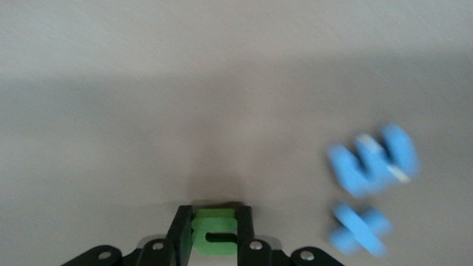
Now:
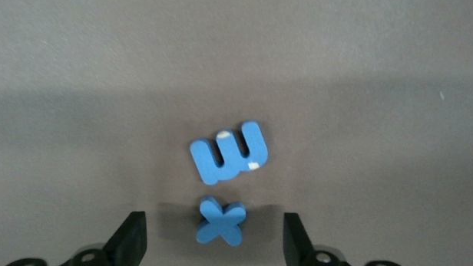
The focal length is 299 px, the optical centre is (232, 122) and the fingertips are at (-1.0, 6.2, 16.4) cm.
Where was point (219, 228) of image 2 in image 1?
[363, 239]
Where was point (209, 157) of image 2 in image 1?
[355, 168]
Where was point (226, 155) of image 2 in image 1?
[374, 166]
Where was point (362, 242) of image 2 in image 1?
out of view
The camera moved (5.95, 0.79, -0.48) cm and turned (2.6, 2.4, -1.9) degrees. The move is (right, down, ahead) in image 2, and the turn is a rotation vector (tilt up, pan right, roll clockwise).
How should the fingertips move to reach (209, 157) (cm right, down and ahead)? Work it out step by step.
Match in image 1: (355, 168)
Lens distortion: small
With the camera's turn undone = (355, 168) rotated by (-2.6, -2.4, 1.9) degrees = (340, 185)
Disparity in x = 340 - 209 = 131 px
Pixels from centre = 340 - 232 = 108 px
Depth = (focal length · move right - pixels from centre · move ahead) / disparity = (299 · 5.95 - 108 · (-0.48)) / 131 = (1779.05 - (-51.84)) / 131 = 1830.89 / 131 = 14.0 cm
Right of the camera = (x - centre x) · depth / focal length = (209 - 232) · 14.0 / 299 = -1.1 cm
Down from the camera = (y - centre y) · depth / focal length = (157 - 122) · 14.0 / 299 = 1.6 cm
Offset = (right, down, depth) - fingertips = (-1.1, 1.6, 14.0) - (-1.0, 6.2, 16.4) = (-0.1, -4.6, -2.4) cm
If I closed now, would that point be between the fingertips? no
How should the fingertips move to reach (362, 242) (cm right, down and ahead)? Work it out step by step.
Match in image 1: out of view, so can't triangulate
Estimated depth ≈ 16.3 cm
Right of the camera ≈ 7.1 cm
Down from the camera ≈ 6.7 cm
Offset = (right, down, depth) - fingertips = (7.1, 6.7, 16.3) - (-1.0, 6.2, 16.4) = (8.1, 0.5, -0.1) cm
If I closed now, would that point be between the fingertips? no
